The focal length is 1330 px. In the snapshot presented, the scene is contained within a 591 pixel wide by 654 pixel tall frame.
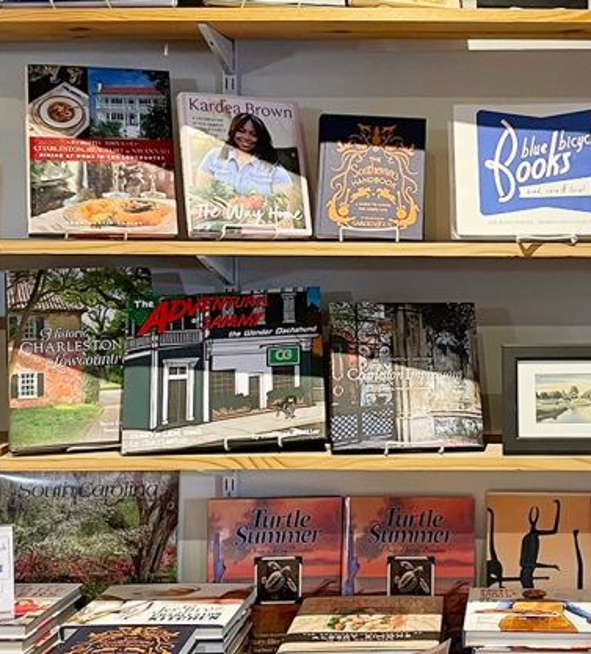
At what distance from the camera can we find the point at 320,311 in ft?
7.66

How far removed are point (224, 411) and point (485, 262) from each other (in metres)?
0.53

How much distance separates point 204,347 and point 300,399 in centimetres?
19

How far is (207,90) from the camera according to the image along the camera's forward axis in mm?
2401

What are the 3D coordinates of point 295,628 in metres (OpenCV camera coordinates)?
(0.00, 0.49, 2.22)

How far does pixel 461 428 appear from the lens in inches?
88.0

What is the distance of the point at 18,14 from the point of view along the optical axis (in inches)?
83.8

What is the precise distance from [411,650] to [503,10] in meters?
1.03

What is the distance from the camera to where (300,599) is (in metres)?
2.41

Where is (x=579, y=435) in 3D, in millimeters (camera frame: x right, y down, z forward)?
(473, 180, 2194)

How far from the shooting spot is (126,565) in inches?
95.8

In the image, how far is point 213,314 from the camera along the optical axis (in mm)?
2300

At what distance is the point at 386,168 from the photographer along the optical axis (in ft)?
7.41

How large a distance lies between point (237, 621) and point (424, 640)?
305 mm

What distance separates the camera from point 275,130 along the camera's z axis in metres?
2.27

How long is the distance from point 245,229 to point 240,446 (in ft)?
1.18

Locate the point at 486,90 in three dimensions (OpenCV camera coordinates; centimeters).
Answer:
(34, -43, 235)

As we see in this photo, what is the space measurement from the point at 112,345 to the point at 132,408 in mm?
126
